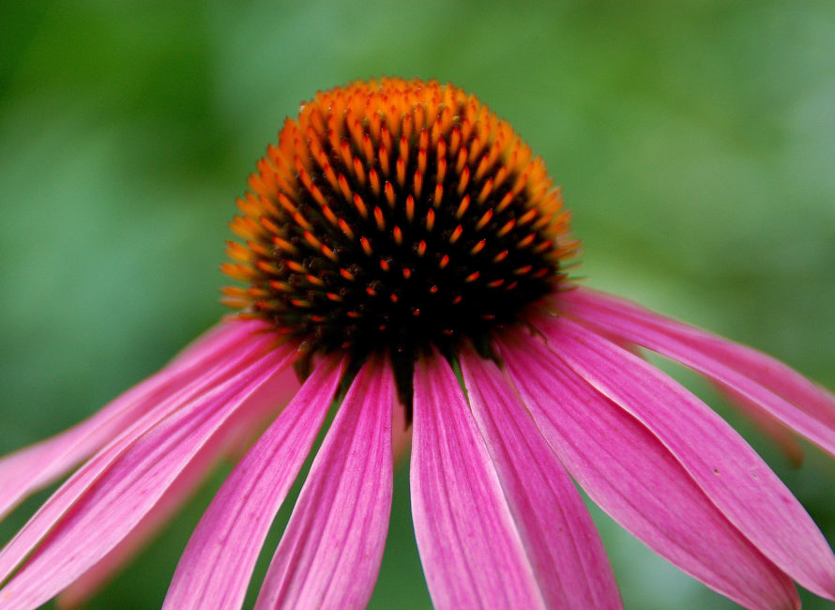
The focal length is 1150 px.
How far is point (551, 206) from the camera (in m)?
0.127
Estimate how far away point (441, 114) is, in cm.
12.5
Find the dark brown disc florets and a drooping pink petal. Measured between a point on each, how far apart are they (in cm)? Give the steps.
Dark brown disc florets: pixel (396, 222), depth ≈ 11.9 cm
Drooping pink petal: pixel (462, 504), depth ≈ 9.3 cm
Difference across the image ≈ 2.5 cm
Depth difference = 11.9 - 9.3 = 2.6 cm
Distance = √(difference across the image² + depth difference²) = √(2.5² + 2.6²) = 3.6 cm
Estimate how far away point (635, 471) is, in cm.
9.8
